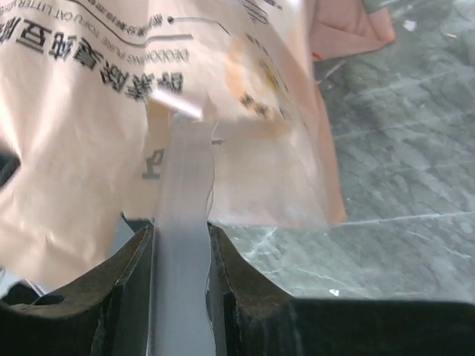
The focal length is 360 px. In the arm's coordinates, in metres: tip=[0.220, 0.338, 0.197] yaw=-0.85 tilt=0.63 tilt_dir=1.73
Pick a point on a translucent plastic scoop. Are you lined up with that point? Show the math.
Translucent plastic scoop: at (181, 348)
Spot straight below the gripper: (218, 197)
Offset right in the picture ≈ 0.022 m (measured in the arm's xy plane; from this camera angle, the point appears left of the landing spot)
Offset up in the picture ≈ -0.017 m
Picture right, in the arm's axes = (cos(yaw), sin(yaw)) = (cos(-0.85), sin(-0.85)) = (0.660, -0.751)
Picture up, in the arm's axes = (-sin(yaw), cos(yaw)) = (0.751, 0.660)
Move = offset right × picture right + offset up × picture up = 0.022 × (0.660, -0.751) + (-0.017) × (0.751, 0.660) = (0.002, -0.028) m
Goal = tip + move = (0.220, 0.338) + (0.002, -0.028) = (0.222, 0.310) m
Distance to move = √(0.002² + (-0.028)²) = 0.028 m
Lined up (within 0.02 m)? 0.028 ≥ 0.02, so no
